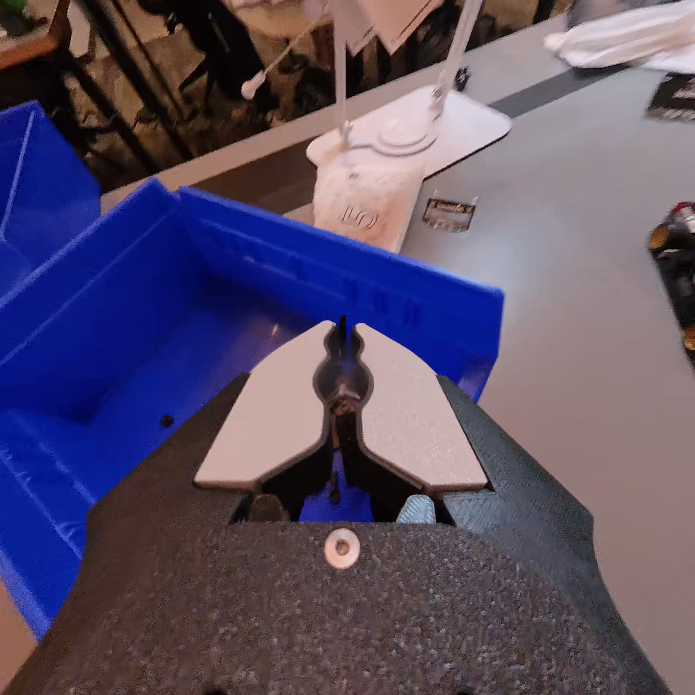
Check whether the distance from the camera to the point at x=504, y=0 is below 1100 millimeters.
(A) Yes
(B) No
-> B
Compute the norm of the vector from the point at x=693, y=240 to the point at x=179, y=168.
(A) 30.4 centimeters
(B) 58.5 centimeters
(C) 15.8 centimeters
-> B
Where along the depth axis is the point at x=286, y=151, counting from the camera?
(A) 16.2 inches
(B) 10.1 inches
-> A
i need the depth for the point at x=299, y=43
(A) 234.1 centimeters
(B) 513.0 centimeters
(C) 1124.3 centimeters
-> A
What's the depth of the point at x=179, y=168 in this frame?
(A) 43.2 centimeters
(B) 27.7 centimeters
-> A
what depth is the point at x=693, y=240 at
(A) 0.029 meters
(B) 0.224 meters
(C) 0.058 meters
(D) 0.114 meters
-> B
